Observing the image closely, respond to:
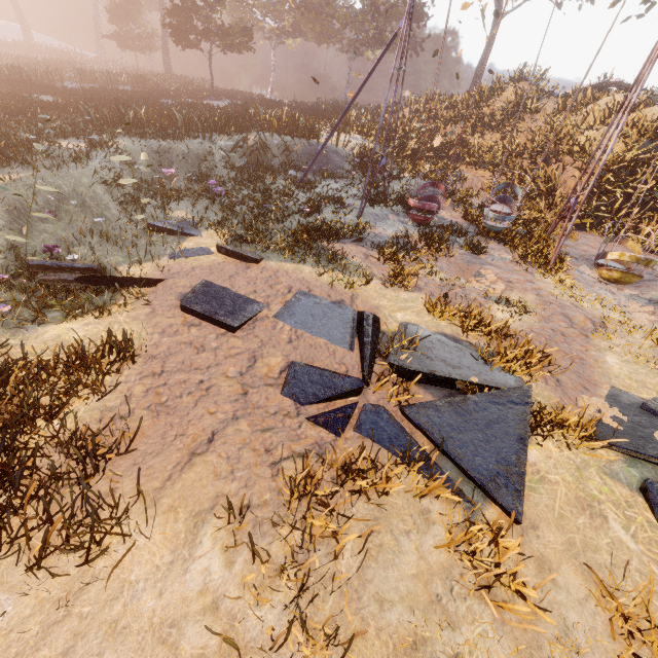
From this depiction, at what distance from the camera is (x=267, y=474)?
3.58 metres

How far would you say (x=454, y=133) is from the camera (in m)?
20.6

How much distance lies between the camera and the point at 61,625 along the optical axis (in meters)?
2.49

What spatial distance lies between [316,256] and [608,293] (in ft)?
26.6

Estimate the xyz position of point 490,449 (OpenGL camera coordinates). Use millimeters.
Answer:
(2021, -1507, -4105)

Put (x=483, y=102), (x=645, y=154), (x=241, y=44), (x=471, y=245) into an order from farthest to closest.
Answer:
1. (x=241, y=44)
2. (x=483, y=102)
3. (x=645, y=154)
4. (x=471, y=245)

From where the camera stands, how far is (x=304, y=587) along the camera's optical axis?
2.80 m

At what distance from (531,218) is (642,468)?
1071cm

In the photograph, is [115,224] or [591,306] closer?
[591,306]

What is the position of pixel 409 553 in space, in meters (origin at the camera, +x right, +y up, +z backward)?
(0.80, -2.21, -3.24)

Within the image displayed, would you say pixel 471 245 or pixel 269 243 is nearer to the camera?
pixel 269 243

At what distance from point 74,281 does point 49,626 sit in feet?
17.2

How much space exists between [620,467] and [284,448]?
4563 millimetres

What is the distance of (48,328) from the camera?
5.49 m

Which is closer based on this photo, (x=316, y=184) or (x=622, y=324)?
(x=622, y=324)

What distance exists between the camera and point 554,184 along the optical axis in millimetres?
14016

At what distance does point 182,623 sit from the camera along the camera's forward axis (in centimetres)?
256

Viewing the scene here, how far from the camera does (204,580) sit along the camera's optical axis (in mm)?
2797

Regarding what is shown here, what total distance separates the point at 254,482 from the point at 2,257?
7129 mm

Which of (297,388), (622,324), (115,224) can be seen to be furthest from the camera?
(115,224)

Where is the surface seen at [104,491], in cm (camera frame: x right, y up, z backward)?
(-235, -170, -344)

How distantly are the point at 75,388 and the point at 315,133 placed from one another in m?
17.6

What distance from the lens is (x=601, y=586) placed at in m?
3.24
